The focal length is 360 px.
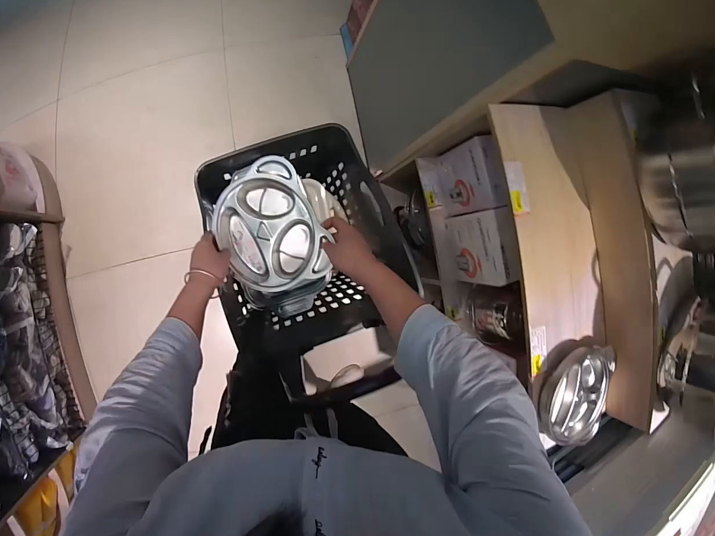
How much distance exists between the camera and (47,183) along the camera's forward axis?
3.247ft

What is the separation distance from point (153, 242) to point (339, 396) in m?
1.01

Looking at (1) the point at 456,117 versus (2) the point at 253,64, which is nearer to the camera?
(1) the point at 456,117

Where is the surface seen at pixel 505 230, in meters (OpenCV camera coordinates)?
(0.319, -0.082, 0.720)

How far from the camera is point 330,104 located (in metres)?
1.27

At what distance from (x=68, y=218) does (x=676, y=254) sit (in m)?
1.89

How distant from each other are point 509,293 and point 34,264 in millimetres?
1533

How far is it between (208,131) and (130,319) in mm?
794

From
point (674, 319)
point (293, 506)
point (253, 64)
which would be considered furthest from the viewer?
point (253, 64)

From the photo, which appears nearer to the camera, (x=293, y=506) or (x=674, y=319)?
(x=293, y=506)

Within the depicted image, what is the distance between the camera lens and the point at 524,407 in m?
0.32

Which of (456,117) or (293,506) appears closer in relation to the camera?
(293,506)

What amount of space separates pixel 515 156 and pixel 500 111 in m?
0.09

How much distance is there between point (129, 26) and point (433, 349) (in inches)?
70.84

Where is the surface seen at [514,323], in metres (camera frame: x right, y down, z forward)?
(0.364, 0.127, 0.760)

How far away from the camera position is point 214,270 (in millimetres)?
493

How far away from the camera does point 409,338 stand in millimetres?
397

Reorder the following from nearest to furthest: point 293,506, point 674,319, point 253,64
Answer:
1. point 293,506
2. point 674,319
3. point 253,64

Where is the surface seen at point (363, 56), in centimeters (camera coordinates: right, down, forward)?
(2.7, -72.5, 107.1)

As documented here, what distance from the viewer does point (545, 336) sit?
601mm

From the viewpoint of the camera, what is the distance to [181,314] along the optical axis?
0.42 meters

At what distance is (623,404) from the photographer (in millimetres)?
618

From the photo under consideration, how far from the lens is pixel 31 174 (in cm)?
88.9
